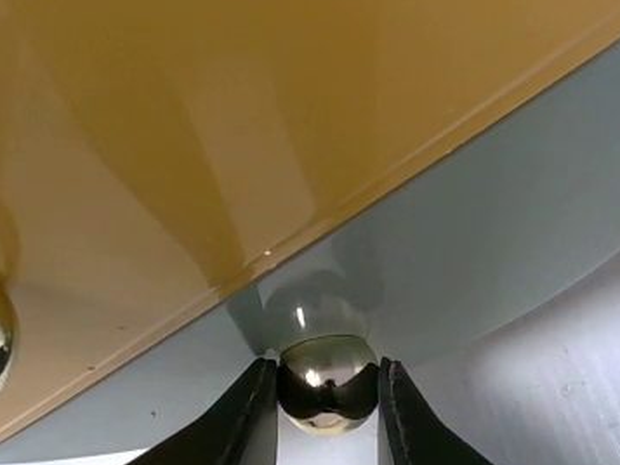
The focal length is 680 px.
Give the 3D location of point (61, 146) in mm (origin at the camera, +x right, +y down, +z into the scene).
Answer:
(-29, -10, 82)

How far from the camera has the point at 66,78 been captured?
0.074m

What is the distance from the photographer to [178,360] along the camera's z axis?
0.134 meters

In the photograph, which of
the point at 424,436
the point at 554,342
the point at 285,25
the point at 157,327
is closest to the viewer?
the point at 285,25

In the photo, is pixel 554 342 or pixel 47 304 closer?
pixel 47 304

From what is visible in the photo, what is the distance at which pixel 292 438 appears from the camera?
0.228m

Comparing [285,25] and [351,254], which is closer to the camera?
[285,25]

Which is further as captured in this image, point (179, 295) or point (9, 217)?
point (179, 295)

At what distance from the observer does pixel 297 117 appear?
0.274 feet

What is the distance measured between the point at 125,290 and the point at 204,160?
1.30 inches

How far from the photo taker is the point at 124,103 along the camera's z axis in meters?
0.078

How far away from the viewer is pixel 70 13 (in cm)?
6.8

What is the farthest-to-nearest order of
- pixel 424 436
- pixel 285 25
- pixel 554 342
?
1. pixel 554 342
2. pixel 424 436
3. pixel 285 25

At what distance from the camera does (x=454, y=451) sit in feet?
0.295

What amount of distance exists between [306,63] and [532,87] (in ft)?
0.094

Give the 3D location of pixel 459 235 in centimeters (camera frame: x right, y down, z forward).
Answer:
(2.5, 0.1, 11.1)

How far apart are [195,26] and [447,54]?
2.8 centimetres

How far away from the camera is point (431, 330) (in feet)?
0.471

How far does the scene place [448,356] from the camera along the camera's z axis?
0.623 feet

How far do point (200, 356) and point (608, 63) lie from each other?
0.091 metres

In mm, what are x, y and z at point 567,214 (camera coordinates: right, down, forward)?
(43, -3, 111)

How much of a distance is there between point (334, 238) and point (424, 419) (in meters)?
0.032
